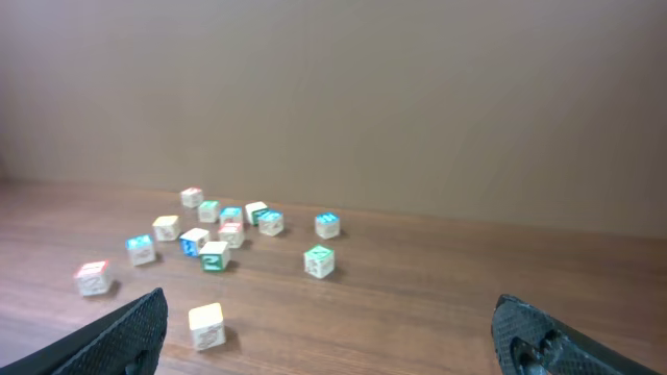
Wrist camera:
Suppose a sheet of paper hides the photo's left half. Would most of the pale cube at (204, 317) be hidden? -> yes
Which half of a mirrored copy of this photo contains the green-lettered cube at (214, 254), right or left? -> right
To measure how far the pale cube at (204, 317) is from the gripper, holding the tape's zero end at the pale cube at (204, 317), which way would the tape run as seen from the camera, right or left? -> right
